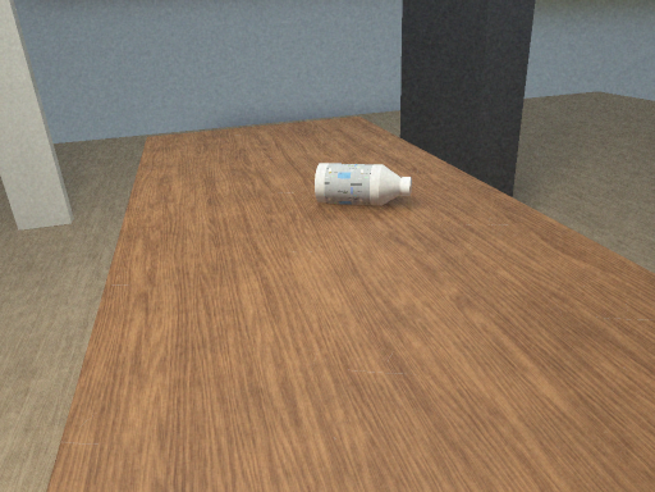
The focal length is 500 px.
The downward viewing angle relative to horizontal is 25 degrees.
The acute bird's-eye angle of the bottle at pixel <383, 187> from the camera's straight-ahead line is 74 degrees.
